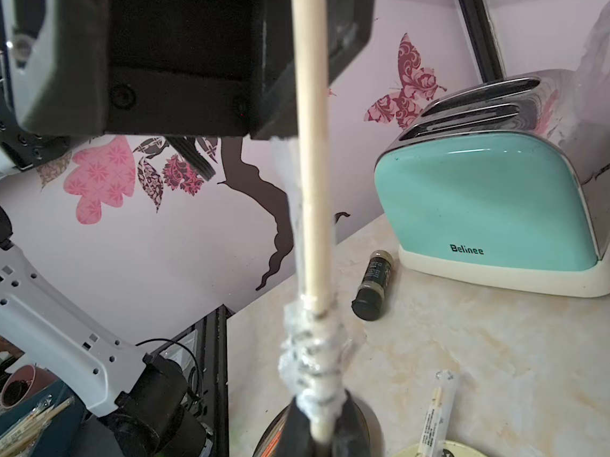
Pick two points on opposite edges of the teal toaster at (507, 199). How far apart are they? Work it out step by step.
Real size ≈ 24.6 cm
Opposite edges: (479, 86), (530, 291)
Apparent size = √((530 - 479)² + (291 - 86)²) = 211 px
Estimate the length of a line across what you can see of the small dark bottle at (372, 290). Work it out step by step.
Real size ≈ 11.2 cm
Opposite edges: (361, 318), (389, 253)
Apparent size = √((389 - 361)² + (318 - 253)²) = 71 px
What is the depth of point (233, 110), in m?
0.135
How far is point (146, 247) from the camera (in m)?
0.705
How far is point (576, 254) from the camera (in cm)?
36.5
